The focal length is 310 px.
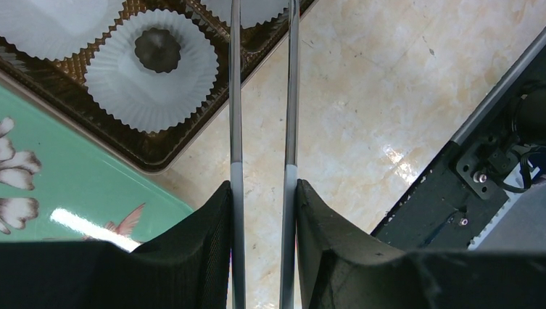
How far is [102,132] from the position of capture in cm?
18.6

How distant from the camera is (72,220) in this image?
0.23m

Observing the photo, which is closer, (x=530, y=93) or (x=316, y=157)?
(x=316, y=157)

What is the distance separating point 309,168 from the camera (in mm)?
289

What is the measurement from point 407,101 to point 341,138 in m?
0.08

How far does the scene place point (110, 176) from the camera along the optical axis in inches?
9.27

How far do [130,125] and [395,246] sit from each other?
0.29 metres

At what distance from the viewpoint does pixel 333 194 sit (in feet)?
1.00

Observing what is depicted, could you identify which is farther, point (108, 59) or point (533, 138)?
point (533, 138)

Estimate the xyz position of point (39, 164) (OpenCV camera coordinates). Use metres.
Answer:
(-0.167, 0.007, 0.218)

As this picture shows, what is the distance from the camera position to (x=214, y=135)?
10.03 inches

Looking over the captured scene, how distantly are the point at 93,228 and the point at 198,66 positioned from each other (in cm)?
15.0

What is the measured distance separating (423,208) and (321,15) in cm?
22.6

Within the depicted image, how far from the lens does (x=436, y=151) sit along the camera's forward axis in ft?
1.07

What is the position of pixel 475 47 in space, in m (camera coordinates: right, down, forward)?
(0.199, -0.105, 0.308)

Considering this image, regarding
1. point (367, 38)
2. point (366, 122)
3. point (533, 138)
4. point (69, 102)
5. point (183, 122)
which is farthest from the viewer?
point (533, 138)

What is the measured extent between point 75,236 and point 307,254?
220mm

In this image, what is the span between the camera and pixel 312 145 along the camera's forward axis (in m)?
0.28

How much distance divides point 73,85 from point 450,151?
0.34 meters

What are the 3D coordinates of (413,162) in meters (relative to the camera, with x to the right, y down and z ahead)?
(0.143, 0.008, 0.322)

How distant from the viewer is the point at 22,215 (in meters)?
0.22

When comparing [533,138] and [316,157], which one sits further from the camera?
[533,138]

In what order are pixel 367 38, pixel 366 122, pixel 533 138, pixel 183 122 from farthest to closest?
pixel 533 138 > pixel 366 122 > pixel 367 38 > pixel 183 122
